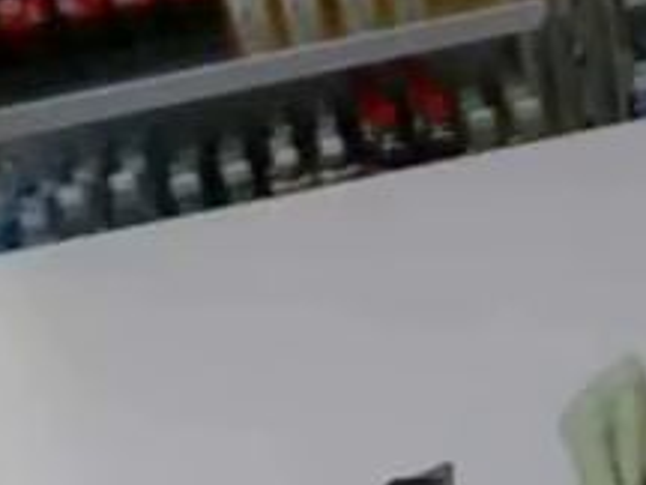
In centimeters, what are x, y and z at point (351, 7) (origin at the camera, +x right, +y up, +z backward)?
(4.3, 32.2, -137.1)

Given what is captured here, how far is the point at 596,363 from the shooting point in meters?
0.383

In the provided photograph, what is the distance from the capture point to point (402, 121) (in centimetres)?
148.5

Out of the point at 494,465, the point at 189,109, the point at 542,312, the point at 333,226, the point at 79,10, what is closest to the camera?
the point at 494,465

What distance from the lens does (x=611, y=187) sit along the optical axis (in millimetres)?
531

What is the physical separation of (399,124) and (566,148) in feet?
2.941

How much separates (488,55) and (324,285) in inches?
46.10

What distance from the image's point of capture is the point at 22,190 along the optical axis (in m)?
1.569

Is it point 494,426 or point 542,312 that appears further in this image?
point 542,312

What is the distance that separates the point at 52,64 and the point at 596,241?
1.056 m

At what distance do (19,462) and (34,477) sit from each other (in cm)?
1.5

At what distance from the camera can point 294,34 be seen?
4.520 feet

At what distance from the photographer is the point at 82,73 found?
138.5 centimetres

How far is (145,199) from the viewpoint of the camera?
1.445 m

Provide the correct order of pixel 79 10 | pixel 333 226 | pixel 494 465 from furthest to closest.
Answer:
1. pixel 79 10
2. pixel 333 226
3. pixel 494 465

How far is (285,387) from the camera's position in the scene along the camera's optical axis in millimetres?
420

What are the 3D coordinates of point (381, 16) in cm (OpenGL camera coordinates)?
(8.5, 31.4, -138.1)

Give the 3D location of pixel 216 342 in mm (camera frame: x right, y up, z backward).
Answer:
(-47, -47, -470)

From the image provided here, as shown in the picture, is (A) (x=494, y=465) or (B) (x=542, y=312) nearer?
(A) (x=494, y=465)

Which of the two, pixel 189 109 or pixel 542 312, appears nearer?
pixel 542 312

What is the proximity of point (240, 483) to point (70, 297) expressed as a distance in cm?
22.0

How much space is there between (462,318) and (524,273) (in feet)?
0.148

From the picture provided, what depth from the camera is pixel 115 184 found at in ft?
4.735
